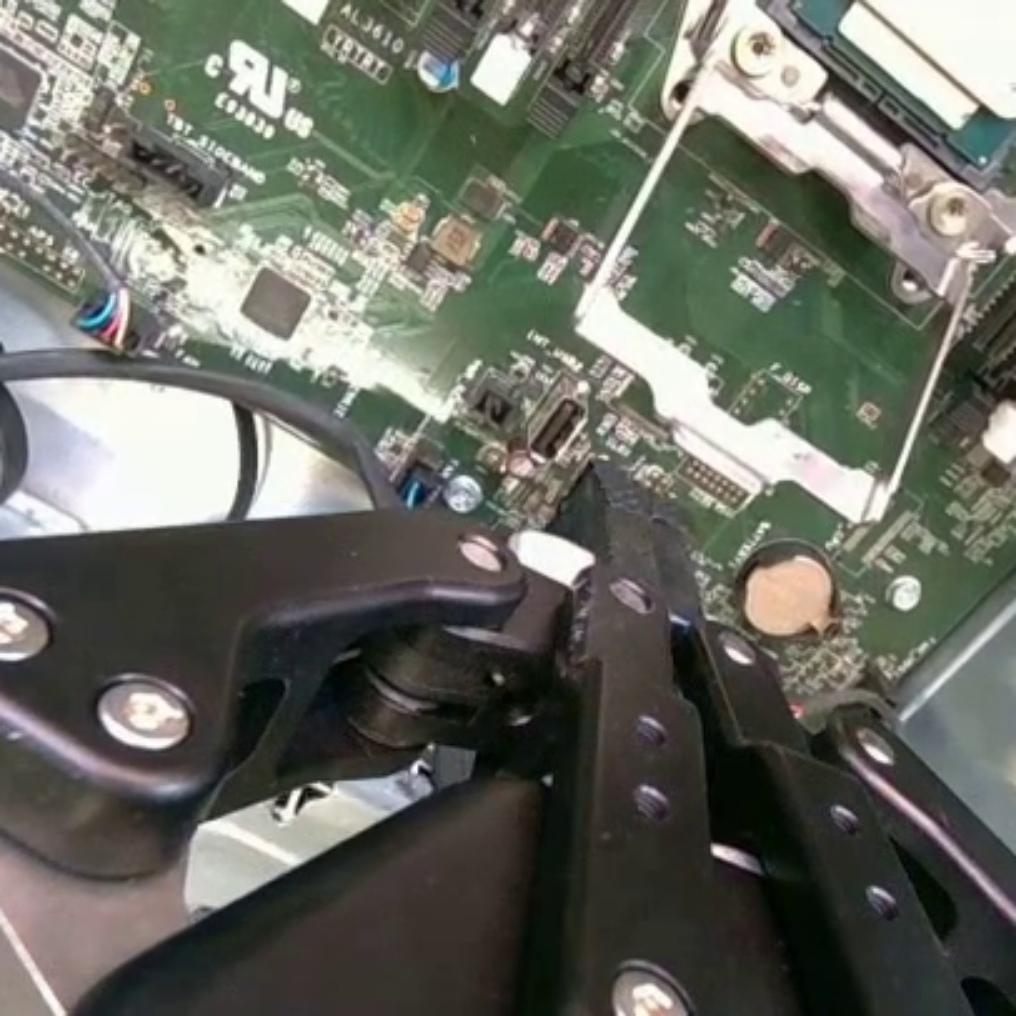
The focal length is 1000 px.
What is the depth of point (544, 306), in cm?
19.4
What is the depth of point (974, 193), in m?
0.179
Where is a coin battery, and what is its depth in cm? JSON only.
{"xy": [782, 594], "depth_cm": 21.8}
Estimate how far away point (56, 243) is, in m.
0.188
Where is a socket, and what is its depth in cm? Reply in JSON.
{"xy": [797, 71], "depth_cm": 17.1}
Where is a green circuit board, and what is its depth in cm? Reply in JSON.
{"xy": [386, 151], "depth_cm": 18.1}
